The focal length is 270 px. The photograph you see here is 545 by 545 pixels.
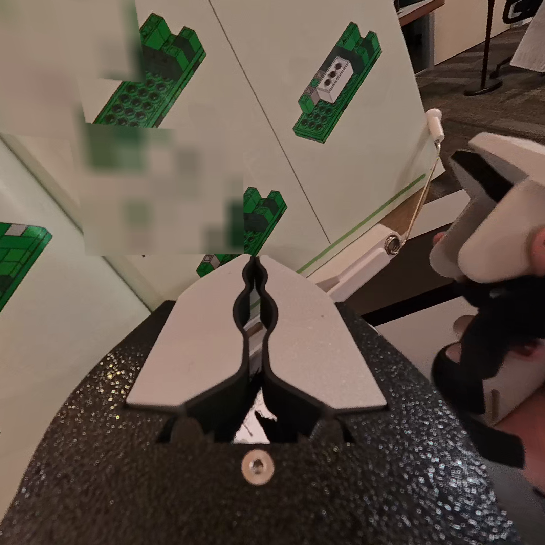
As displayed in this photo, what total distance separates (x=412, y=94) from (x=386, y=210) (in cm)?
7.1

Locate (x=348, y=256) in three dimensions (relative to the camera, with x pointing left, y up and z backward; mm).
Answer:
(-42, 9, -157)

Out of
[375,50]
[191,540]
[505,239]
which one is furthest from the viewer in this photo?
[375,50]

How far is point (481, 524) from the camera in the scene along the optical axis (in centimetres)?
4.8

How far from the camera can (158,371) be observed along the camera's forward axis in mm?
69

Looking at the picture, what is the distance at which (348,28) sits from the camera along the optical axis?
0.149m

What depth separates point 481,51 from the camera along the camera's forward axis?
3139 mm

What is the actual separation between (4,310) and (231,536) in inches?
4.17

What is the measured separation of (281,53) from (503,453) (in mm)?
227

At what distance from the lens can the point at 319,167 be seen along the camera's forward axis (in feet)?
0.496

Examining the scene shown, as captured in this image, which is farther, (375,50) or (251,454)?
(375,50)

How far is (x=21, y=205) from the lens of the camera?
0.310 ft

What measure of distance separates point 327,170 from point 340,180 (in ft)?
0.034

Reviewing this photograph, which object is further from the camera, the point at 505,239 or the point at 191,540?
the point at 505,239

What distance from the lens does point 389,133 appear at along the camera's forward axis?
0.169 m

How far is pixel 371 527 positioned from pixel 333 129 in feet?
0.530

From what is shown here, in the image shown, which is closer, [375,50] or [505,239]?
[505,239]

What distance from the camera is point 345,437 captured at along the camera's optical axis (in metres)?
0.060

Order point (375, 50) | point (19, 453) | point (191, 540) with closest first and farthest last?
point (191, 540) < point (19, 453) < point (375, 50)

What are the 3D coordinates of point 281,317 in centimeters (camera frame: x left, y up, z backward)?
(-0.3, -1.5, -9.0)

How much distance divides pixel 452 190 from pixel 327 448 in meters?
1.891

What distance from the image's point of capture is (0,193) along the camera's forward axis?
3.59 inches

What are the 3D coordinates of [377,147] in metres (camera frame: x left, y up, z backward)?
(-0.062, 0.074, -0.167)
